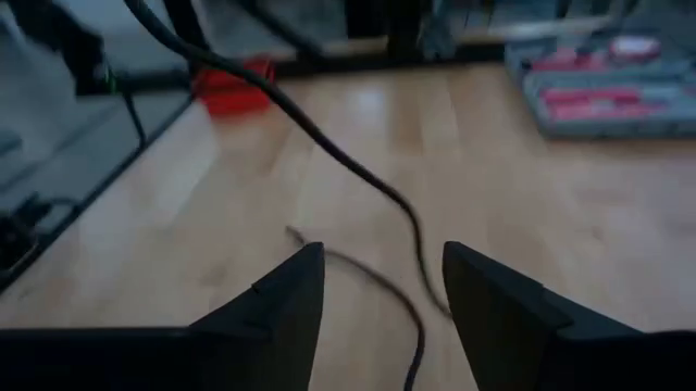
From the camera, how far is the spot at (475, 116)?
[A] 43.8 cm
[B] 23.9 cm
A
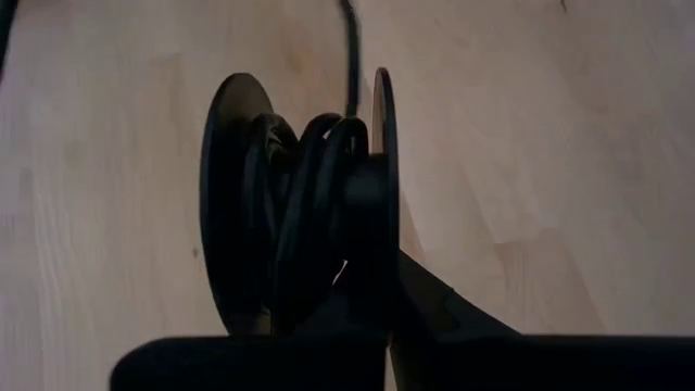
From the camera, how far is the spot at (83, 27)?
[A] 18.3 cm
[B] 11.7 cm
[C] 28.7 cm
C
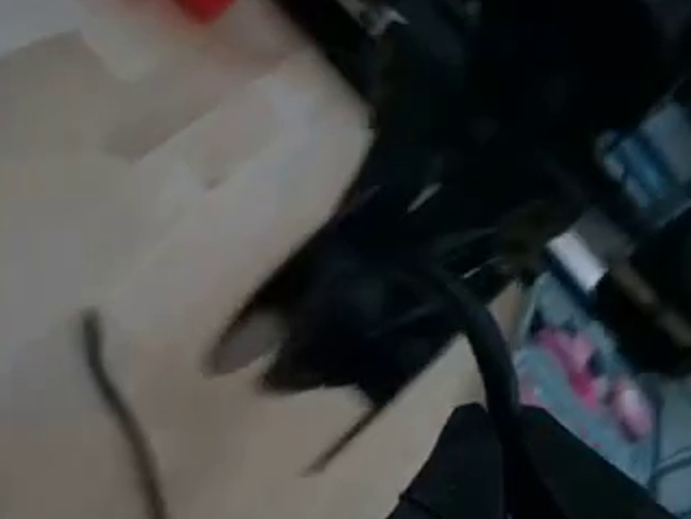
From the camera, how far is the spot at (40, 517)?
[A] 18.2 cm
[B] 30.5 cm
B
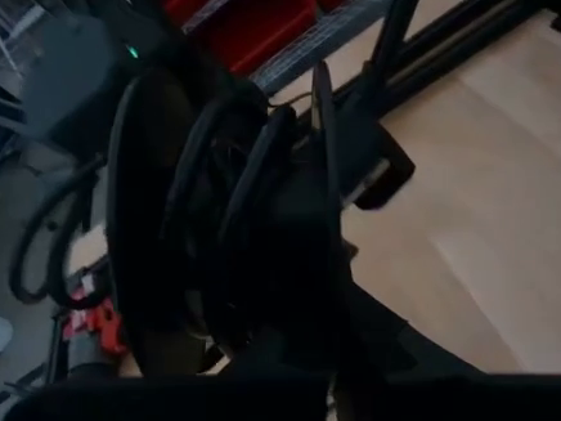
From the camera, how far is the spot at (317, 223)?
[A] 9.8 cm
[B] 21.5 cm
A
